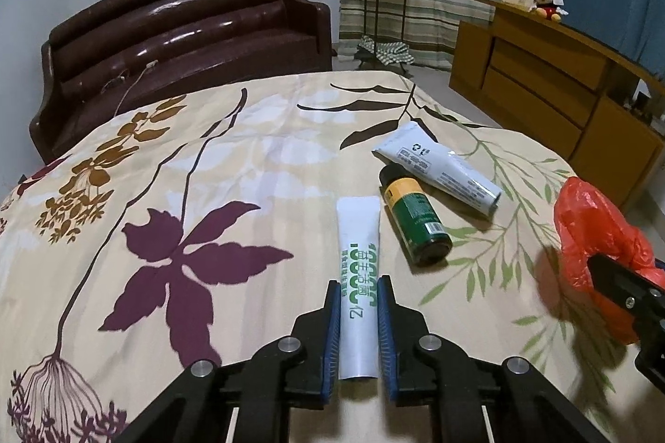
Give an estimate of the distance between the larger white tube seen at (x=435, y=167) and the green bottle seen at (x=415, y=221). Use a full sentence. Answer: The vector from the larger white tube seen at (x=435, y=167) to the green bottle seen at (x=415, y=221) has a length of 5.1 cm.
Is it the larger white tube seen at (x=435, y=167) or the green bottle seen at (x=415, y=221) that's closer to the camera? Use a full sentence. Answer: Between the larger white tube seen at (x=435, y=167) and the green bottle seen at (x=415, y=221), the one more in the foreground is the green bottle.
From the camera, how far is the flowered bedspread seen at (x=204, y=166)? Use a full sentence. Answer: The range from the camera to the flowered bedspread seen at (x=204, y=166) is 20.6 cm.
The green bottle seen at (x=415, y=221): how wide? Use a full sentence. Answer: The width across the green bottle seen at (x=415, y=221) works out to 2.4 cm.
